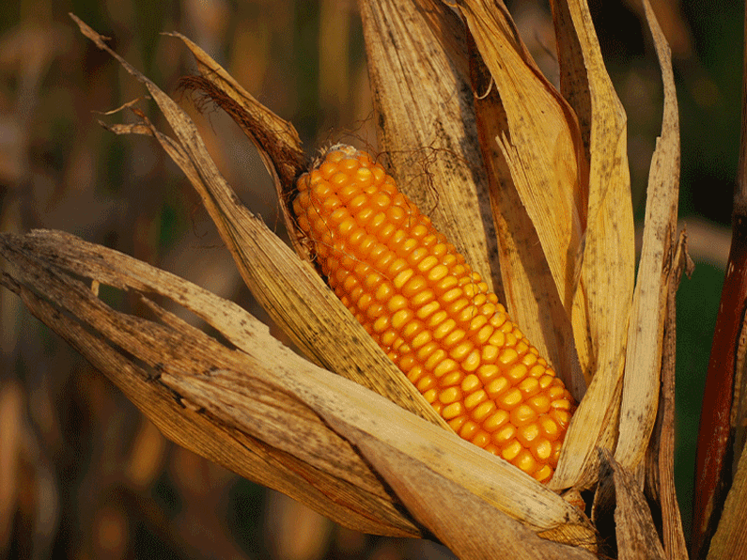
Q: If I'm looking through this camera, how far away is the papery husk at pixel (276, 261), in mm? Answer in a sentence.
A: Measured from the camera, the papery husk at pixel (276, 261) is 282 millimeters away.
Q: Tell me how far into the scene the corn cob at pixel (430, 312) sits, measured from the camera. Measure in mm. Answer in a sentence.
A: The corn cob at pixel (430, 312) sits 278 millimeters from the camera.
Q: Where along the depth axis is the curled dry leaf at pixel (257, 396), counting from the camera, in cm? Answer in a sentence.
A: Looking through the camera, the curled dry leaf at pixel (257, 396) is about 25.4 centimeters away.
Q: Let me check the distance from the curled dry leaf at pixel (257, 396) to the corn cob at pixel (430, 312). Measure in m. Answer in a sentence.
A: Between the curled dry leaf at pixel (257, 396) and the corn cob at pixel (430, 312), the distance is 0.070 meters.
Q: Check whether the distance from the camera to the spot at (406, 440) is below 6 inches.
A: No
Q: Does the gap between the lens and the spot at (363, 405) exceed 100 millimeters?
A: Yes
